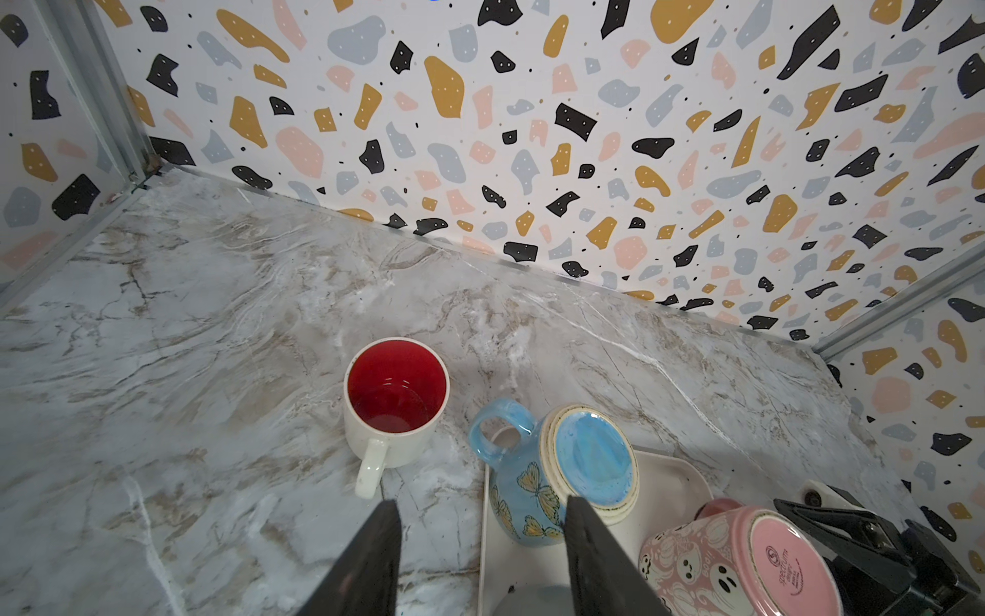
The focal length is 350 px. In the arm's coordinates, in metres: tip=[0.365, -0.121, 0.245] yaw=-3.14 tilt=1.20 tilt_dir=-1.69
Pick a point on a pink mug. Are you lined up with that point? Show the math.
Pink mug: at (735, 564)
Going straight down, the gripper lands at: (391, 595)
Gap right in the image: about 0.196 m
Gap up in the image: about 0.009 m
Image right, in the arm's axes = (cos(yaw), sin(yaw)) = (cos(-3.14), sin(-3.14)) = (-1.000, -0.002)
Image up, in the arm's axes = (-sin(yaw), cos(yaw)) = (0.002, -1.000)
Move = gap right * image right + gap up * image up = 0.196 * (-1.000, -0.002) + 0.009 * (0.002, -1.000) = (-0.196, -0.009) m
Goal = tip + move = (0.365, -0.121) + (-0.196, -0.009) = (0.169, -0.130) m
Length of the move = sqrt((-0.196)^2 + (-0.009)^2) = 0.196 m
Lined up (within 0.02 m)? 0.196 >= 0.02, so no
